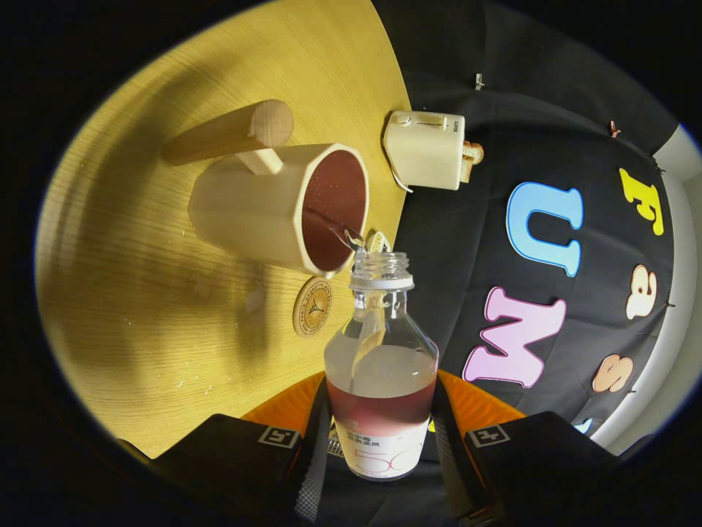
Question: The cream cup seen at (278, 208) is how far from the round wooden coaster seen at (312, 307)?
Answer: 21.9 cm

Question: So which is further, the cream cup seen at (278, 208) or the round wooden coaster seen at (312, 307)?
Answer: the round wooden coaster

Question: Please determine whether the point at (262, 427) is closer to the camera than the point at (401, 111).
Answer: yes

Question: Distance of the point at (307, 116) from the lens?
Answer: 21.8 cm

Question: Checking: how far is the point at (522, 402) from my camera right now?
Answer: 53.0 cm

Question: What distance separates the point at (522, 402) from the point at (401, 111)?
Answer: 105.4 cm

